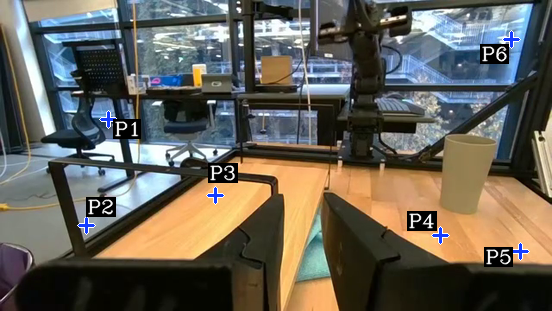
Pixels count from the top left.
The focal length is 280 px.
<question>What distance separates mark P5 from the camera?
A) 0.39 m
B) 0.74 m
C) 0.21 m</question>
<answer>A)</answer>
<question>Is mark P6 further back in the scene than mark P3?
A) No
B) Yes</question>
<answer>B)</answer>
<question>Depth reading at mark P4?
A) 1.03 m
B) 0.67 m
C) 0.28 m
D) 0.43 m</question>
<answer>D)</answer>
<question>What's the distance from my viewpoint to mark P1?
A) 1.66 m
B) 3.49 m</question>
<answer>B)</answer>
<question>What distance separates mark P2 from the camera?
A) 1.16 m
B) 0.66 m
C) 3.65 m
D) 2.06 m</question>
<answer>D)</answer>
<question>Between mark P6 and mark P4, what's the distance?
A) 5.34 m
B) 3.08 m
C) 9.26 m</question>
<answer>B)</answer>
